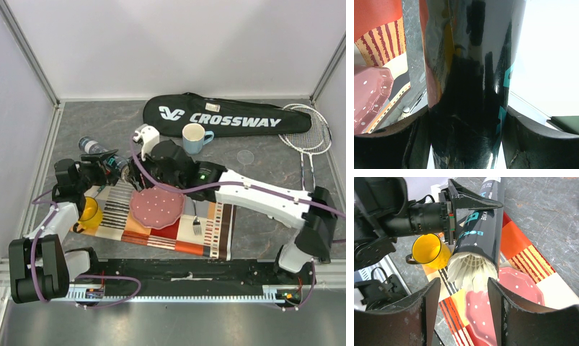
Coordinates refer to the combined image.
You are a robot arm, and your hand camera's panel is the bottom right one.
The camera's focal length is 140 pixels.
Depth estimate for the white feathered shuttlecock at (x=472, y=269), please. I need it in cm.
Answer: 19.9 centimeters.
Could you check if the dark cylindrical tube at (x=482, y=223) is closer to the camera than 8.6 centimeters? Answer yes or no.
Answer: No.
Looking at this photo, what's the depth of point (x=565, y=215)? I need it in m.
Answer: 0.382 meters.
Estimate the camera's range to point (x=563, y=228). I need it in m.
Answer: 0.374 meters.
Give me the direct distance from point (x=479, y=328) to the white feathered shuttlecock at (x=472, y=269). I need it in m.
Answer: 0.220 meters.
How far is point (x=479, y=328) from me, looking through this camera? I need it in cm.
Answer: 34.8 centimeters.
